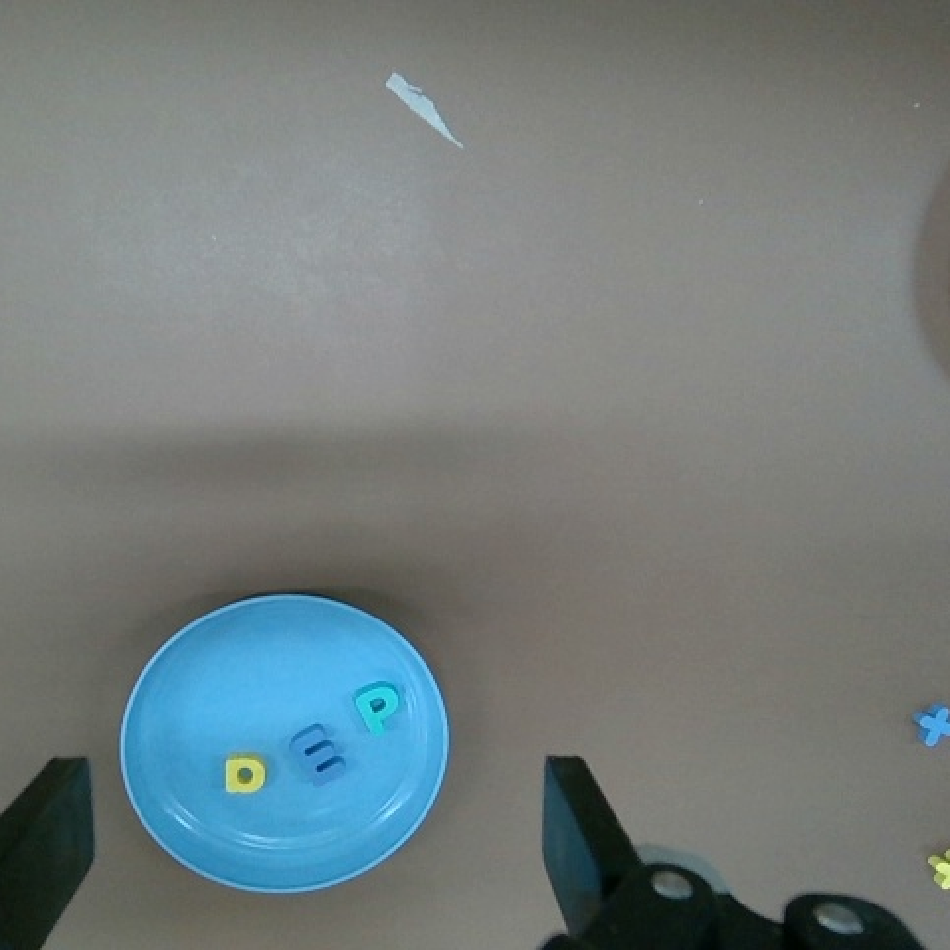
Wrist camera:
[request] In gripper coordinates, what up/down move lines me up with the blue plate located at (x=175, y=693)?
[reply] 9 cm down
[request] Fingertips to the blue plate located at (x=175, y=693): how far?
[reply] 33 cm
